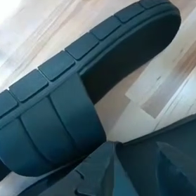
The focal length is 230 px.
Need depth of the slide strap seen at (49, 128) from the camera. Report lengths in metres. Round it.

0.15 metres.

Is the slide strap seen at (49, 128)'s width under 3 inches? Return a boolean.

True

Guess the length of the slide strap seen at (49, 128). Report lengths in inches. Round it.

3 inches.

